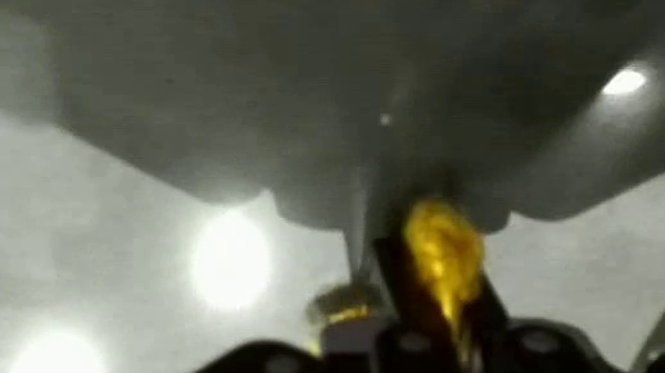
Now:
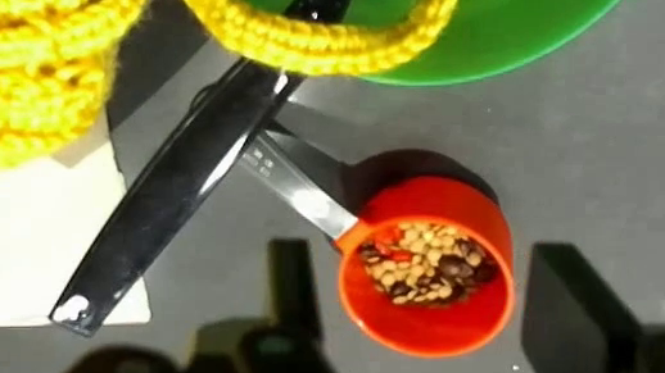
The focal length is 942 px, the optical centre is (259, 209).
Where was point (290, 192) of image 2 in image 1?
out of view
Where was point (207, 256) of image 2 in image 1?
out of view
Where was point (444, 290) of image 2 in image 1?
out of view
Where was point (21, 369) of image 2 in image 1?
out of view
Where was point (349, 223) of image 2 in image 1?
out of view
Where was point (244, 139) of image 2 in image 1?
out of view
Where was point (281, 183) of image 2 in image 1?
out of view
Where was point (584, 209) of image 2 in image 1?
out of view
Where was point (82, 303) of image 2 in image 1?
out of view
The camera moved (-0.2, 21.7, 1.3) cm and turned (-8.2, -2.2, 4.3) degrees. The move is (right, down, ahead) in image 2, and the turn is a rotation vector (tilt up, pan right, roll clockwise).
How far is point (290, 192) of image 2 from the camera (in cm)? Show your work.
In image 1: out of view, so can't triangulate
Depth ≈ 33.3 cm
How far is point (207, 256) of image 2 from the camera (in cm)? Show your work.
In image 1: out of view, so can't triangulate
Depth ≈ 38.8 cm
